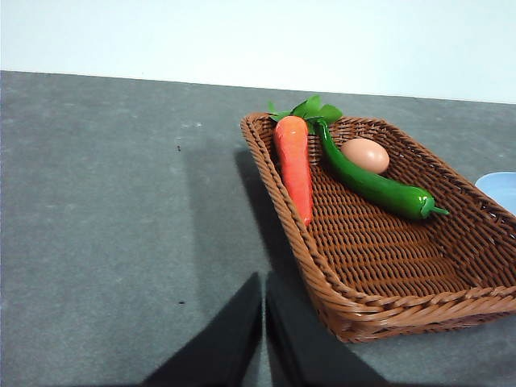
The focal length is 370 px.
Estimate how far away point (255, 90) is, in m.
0.72
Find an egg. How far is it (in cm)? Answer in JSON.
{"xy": [364, 156], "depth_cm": 41.7}
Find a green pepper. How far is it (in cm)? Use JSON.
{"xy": [371, 181], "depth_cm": 38.3}
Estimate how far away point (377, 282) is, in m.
0.29
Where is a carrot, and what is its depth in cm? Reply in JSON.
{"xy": [294, 165], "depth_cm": 36.2}
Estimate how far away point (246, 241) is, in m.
0.33
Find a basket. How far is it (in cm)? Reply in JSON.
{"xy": [388, 306], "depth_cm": 19.9}
